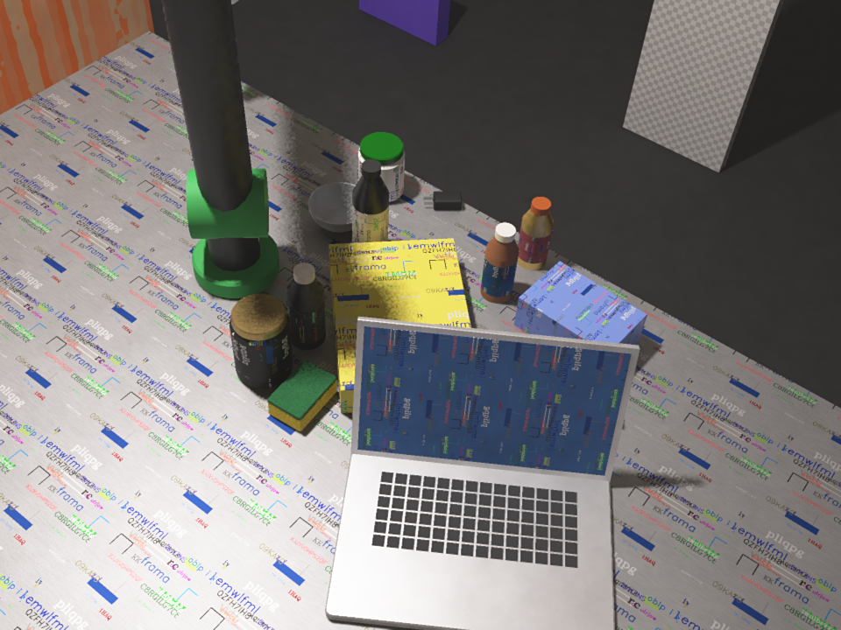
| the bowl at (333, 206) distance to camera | 1.71m |
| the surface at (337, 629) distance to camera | 1.23m |
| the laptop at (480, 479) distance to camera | 1.37m |
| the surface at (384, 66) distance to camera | 3.13m |
